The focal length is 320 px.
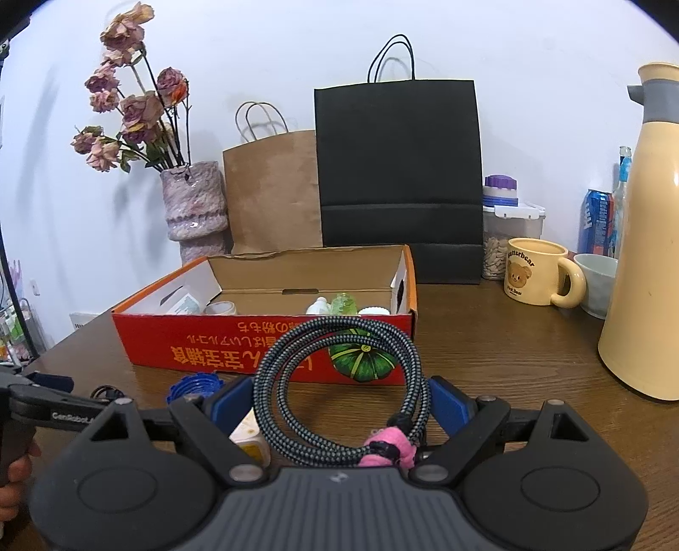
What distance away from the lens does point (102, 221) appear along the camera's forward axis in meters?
0.749

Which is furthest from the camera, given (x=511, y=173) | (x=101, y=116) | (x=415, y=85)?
(x=101, y=116)

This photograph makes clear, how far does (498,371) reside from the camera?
269 millimetres

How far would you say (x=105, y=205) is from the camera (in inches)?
28.48

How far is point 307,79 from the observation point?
0.498 m

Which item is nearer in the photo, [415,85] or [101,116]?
[415,85]

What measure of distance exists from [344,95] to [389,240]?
9.67 inches

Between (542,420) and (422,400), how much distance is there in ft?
0.201

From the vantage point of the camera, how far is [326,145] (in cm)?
44.8

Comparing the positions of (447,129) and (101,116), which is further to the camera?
(101,116)

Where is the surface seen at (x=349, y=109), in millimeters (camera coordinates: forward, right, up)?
(418, 13, 303)

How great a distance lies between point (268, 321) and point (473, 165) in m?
0.369

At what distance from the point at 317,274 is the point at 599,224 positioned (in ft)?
1.752

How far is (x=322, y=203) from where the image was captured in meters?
0.487

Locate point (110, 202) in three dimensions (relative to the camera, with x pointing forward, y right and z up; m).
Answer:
(0.716, -0.686, 0.306)

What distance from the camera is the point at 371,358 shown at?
10.12 inches

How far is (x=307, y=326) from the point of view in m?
0.160
